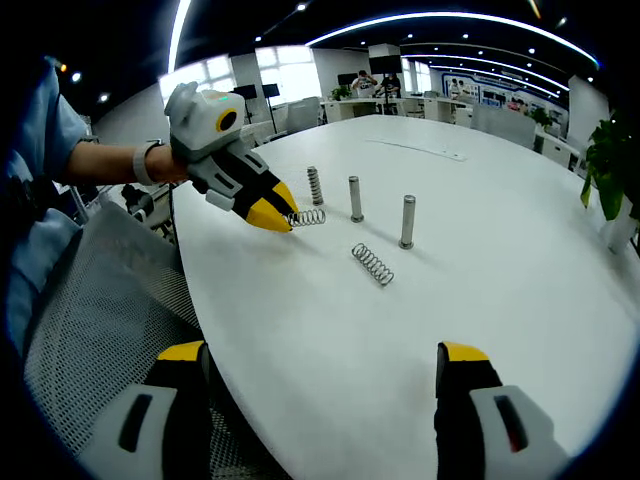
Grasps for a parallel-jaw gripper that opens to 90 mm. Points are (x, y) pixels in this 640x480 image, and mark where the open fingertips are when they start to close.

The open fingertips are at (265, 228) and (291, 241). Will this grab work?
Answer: No

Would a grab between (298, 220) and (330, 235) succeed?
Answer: Yes

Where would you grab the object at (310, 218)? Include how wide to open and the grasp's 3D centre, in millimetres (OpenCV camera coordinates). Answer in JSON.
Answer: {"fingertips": [[285, 237], [340, 221]], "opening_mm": 70, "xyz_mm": [-13, -22, 258]}

